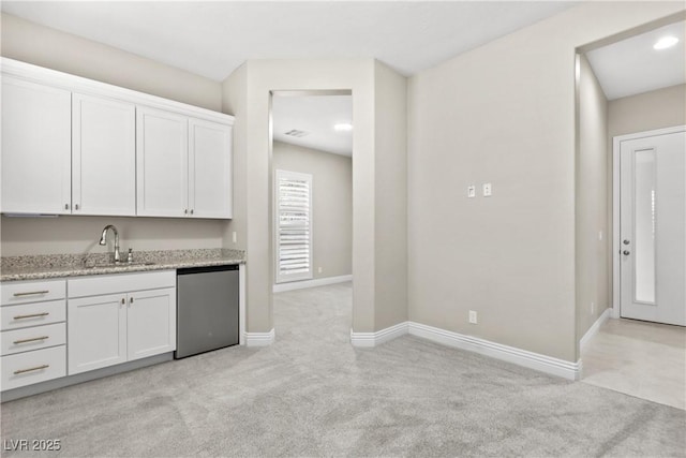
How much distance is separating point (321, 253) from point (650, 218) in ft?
16.9

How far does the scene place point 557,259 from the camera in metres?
2.69

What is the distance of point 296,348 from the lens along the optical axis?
129 inches

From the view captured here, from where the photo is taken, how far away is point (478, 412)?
213 cm

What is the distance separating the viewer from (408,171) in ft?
12.3

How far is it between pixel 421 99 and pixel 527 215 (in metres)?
1.67

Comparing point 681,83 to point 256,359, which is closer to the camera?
point 256,359

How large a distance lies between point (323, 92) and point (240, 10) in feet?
3.45

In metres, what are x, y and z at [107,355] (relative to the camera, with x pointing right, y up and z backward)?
(-1.84, -0.99, -2.61)

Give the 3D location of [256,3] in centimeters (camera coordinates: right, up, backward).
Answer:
(-66, 172, -255)

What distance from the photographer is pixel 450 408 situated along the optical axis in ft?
7.16

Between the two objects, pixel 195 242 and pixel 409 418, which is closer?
pixel 409 418

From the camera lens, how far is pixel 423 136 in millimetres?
3602

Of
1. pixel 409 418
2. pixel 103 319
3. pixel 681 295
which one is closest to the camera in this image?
pixel 409 418

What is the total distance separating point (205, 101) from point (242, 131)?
28.4 inches

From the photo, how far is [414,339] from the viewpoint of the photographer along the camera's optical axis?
11.7 feet

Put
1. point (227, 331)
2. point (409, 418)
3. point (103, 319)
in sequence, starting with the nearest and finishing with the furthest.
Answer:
1. point (409, 418)
2. point (103, 319)
3. point (227, 331)

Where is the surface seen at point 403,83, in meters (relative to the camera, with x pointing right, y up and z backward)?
(0.68, 1.63, -3.73)

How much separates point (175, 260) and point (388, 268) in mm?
2233

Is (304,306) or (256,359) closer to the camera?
(256,359)

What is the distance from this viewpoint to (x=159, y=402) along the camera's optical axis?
2.25 metres

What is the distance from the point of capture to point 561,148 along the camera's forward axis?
8.72ft

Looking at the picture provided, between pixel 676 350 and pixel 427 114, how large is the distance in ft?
10.9
